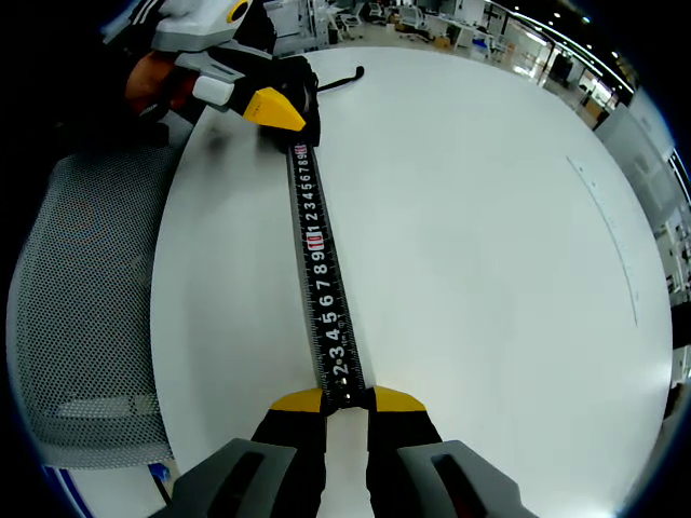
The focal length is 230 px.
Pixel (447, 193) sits 16.9 cm from the camera.
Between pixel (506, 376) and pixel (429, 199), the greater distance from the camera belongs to pixel (429, 199).
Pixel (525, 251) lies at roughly 15.2 cm from the camera.
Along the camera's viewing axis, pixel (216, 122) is 22.6 cm out.
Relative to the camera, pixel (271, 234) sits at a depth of 16.1 cm.
